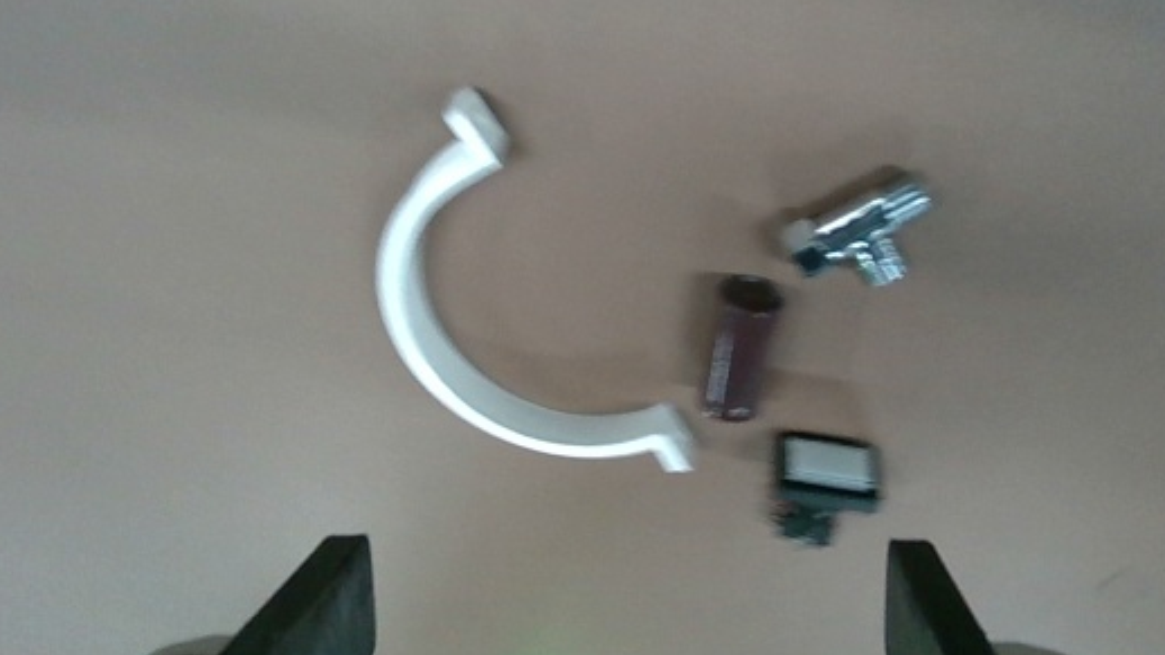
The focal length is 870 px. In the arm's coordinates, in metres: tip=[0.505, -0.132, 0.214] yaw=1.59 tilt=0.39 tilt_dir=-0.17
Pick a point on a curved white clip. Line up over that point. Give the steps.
Curved white clip: pixel (464, 163)
Spot straight below the gripper: (696, 165)
Offset right in the picture: about -0.093 m
Offset up in the picture: about 0.007 m
Picture right, in the arm's axes = (cos(yaw), sin(yaw)) = (cos(1.59), sin(1.59)) = (-0.019, 1.000)
Picture up, in the arm's axes = (-sin(yaw), cos(yaw)) = (-1.000, -0.019)
Move = offset right * picture right + offset up * picture up = -0.093 * (-0.019, 1.000) + 0.007 * (-1.000, -0.019) = (-0.005, -0.093) m
Target = tip + move = (0.505, -0.132) + (-0.005, -0.093) = (0.500, -0.225) m
Length of the move = sqrt((-0.005)^2 + (-0.093)^2) = 0.093 m
Lined up before moving (within 0.02 m)? 0.093 >= 0.02, so no
